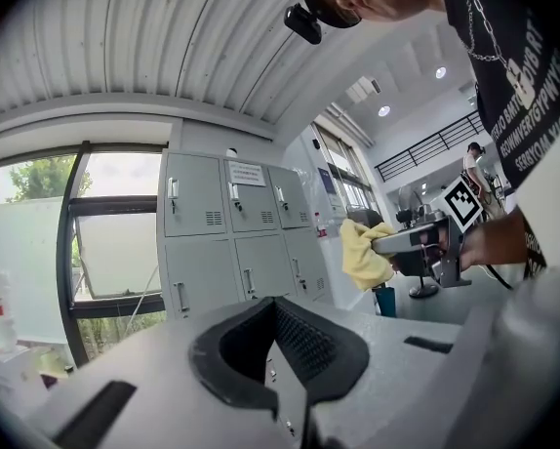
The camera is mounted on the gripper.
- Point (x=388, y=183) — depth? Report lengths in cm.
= 544.7
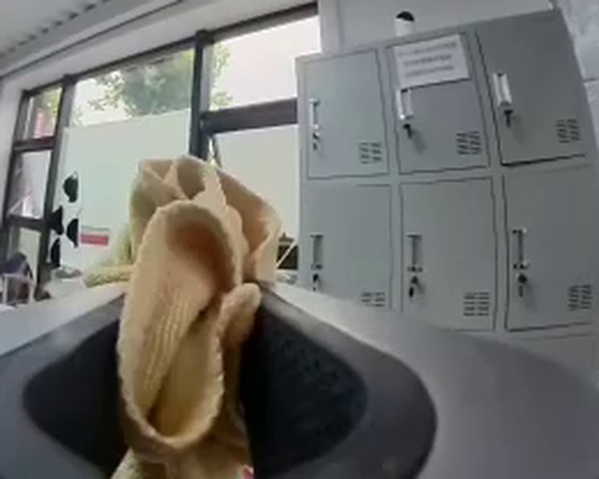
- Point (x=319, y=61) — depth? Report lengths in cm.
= 114.5
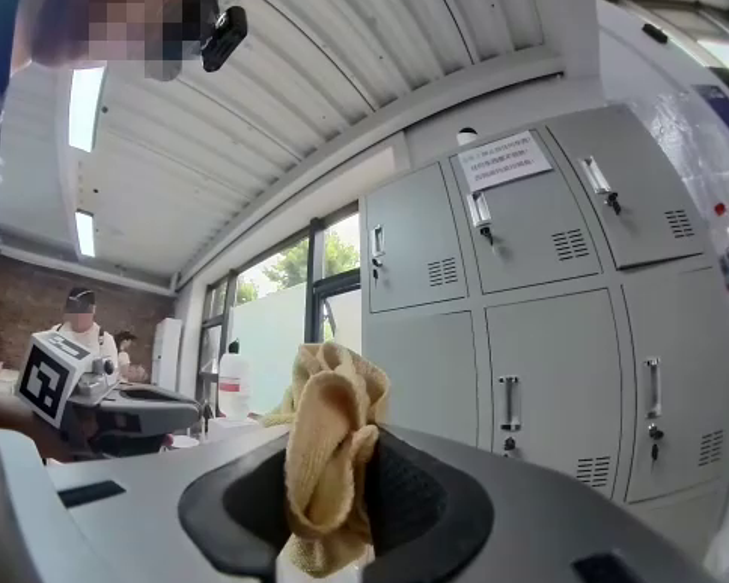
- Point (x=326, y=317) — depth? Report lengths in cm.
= 185.8
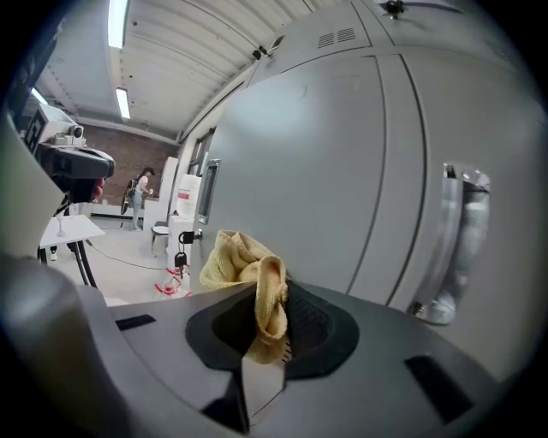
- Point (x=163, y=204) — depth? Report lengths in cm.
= 274.5
